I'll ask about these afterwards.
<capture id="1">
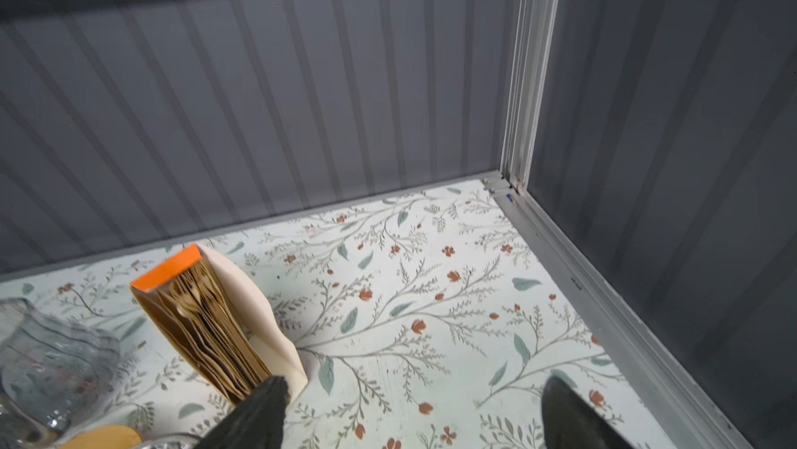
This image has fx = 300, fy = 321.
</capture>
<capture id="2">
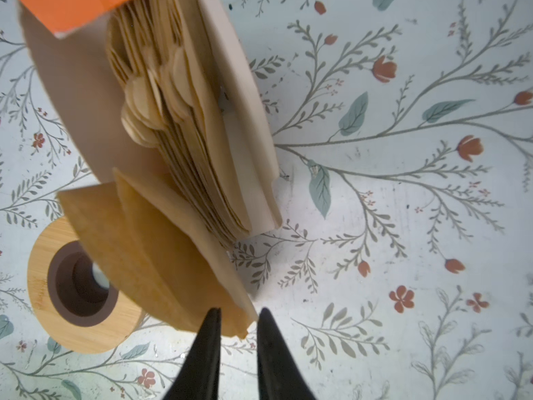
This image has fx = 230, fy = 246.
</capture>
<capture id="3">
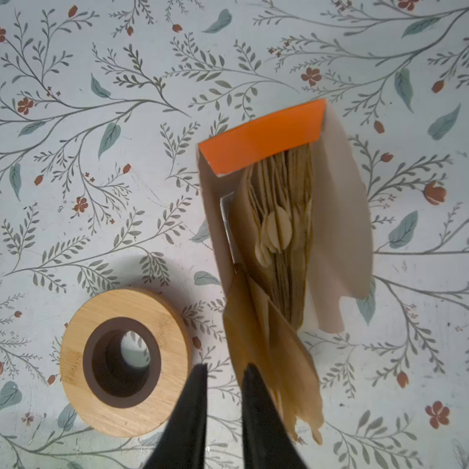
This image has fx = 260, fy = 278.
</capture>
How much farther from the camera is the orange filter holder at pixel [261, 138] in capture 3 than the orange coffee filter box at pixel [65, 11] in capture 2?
0.030 m
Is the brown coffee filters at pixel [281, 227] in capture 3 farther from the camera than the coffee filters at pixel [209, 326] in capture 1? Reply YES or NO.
NO
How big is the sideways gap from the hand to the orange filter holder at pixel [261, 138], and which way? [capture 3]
right by 0.016 m
